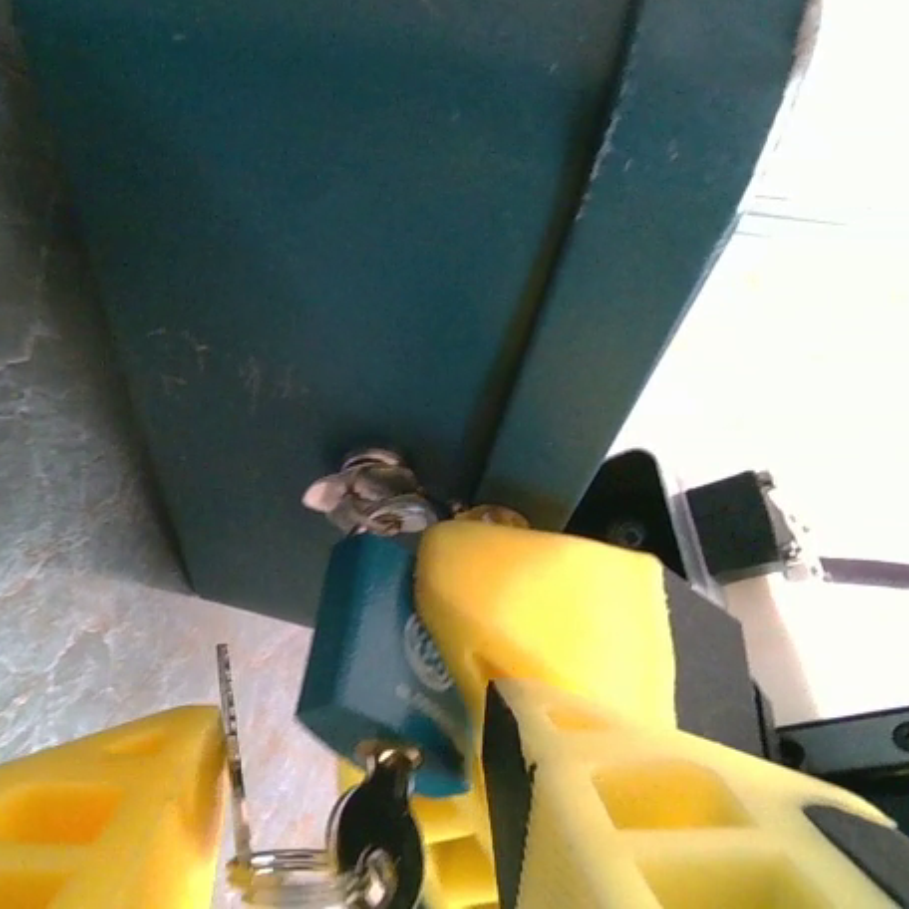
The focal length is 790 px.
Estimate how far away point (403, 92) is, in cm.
7.7
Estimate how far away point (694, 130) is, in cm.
6.9
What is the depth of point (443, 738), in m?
0.097
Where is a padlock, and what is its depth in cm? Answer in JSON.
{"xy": [377, 678], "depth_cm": 9.2}
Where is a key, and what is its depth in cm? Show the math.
Location: (373, 830)
Edge pixels: (329, 829), (417, 826)
Size in pixels = √((417 - 329)² + (829 - 826)²) = 88 px
Real size ≈ 1.0 cm
Distance from the camera = focal length · real size / size in pixels = 790 · 1.0 / 88 = 9.0 cm
